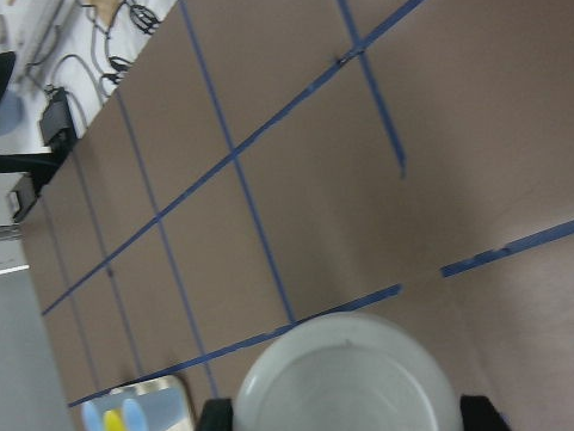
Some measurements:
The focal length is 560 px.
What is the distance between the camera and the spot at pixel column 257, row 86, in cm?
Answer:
68.4 cm.
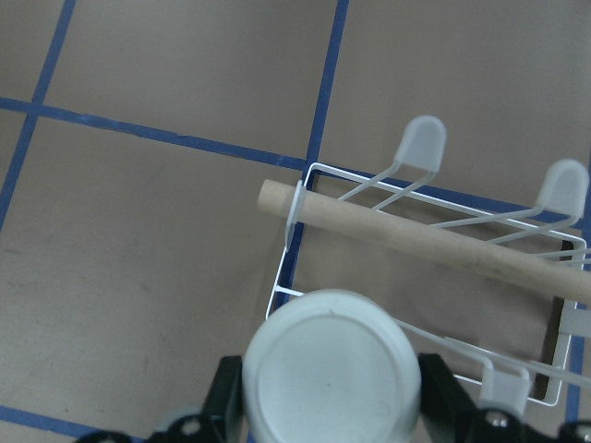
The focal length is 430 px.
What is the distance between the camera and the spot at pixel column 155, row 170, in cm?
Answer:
35.4 cm.
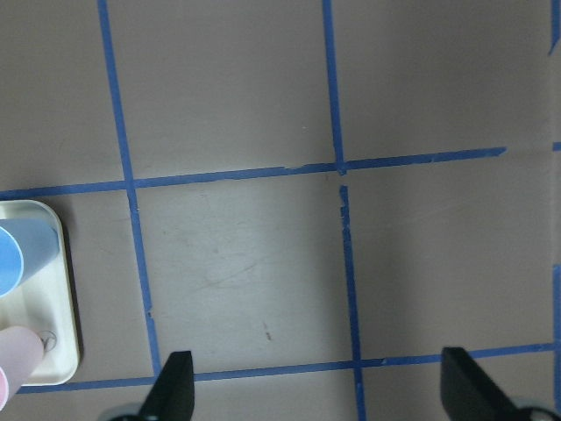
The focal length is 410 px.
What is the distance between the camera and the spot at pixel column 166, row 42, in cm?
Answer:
44.0 cm.
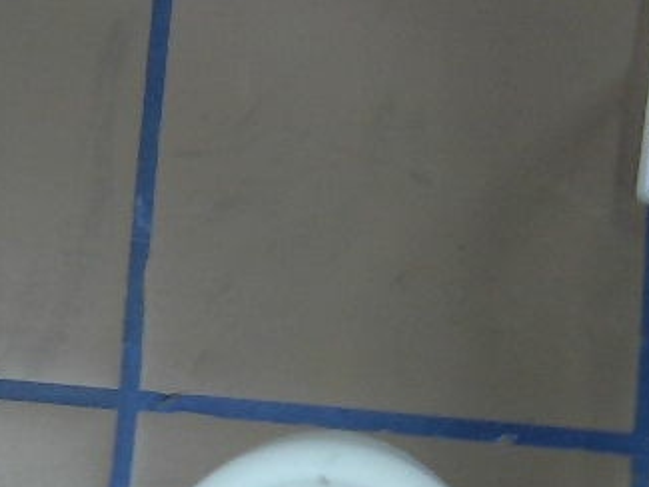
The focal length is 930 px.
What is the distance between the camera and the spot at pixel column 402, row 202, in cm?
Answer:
44.1 cm.
